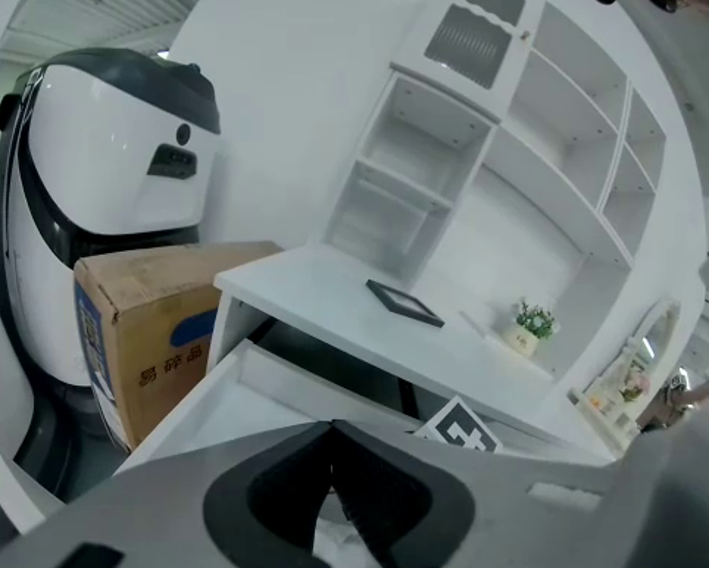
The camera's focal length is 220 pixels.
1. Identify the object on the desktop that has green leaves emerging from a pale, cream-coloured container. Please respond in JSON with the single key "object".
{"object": "potted plant"}
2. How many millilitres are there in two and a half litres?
2,500 millilitres
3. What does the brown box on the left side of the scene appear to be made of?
The brown box appears to be made of cardboard.
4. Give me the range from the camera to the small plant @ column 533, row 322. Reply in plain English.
Along the camera's viewing axis, the small plant @ column 533, row 322 is 65.6 cm out.
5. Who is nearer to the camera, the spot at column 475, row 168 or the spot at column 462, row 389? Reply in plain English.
Between the spot at column 462, row 389 and the spot at column 475, row 168, the nearer to the camera turns out to be the spot at column 462, row 389.
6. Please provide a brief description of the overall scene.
The photo shows a white desk with an open drawer and attached shelving, viewed at a tilt through a wide-angle lens. A dark rectangular framed object and some greenery rest on the desktop, while a brown box and a large white and black machine stand to the left. Dark gripper jaws are visible at the bottom of the view.
